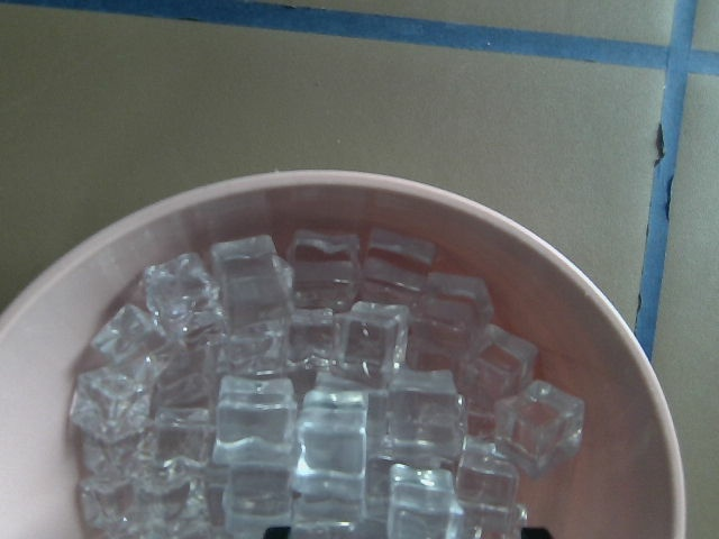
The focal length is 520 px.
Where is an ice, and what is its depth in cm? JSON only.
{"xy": [540, 421], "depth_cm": 17.9}
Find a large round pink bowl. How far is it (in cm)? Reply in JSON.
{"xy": [620, 491], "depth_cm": 16.2}
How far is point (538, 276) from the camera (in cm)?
14.7
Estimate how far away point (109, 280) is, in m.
0.149
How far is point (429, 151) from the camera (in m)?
0.226
